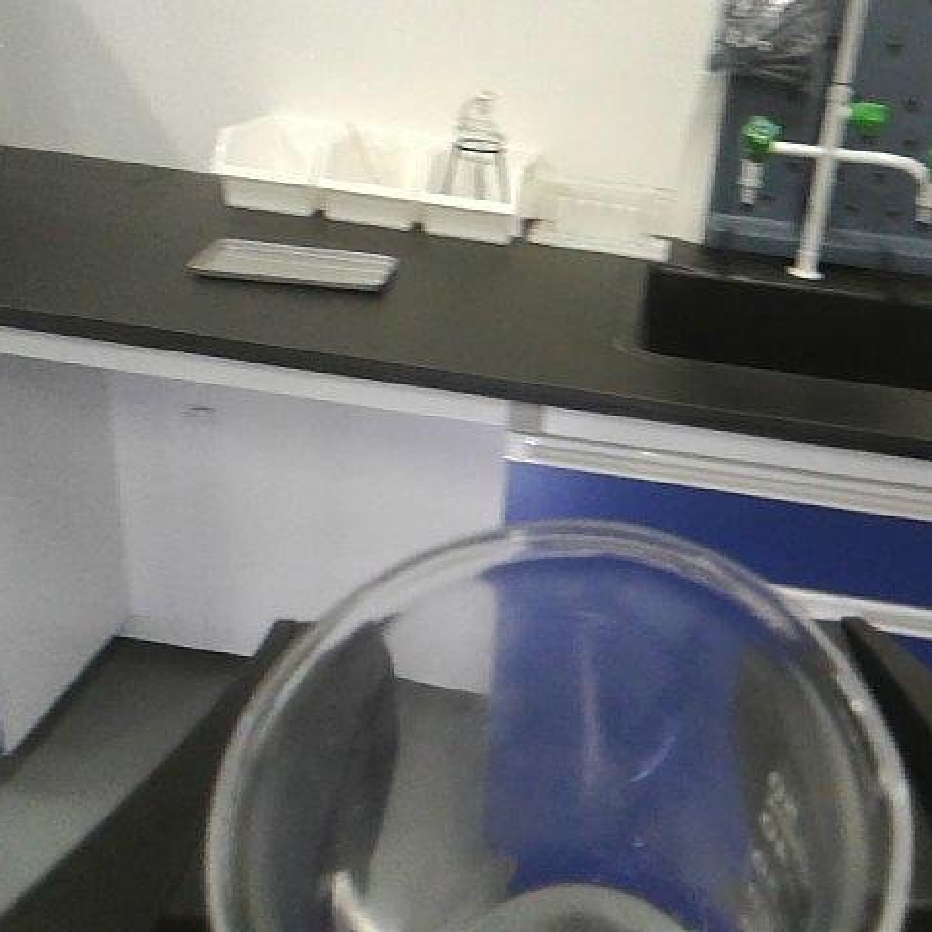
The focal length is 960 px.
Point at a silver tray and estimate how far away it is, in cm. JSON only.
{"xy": [251, 261], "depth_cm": 122.5}
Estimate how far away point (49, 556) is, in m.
1.366
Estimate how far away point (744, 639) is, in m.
0.111
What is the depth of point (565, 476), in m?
1.039
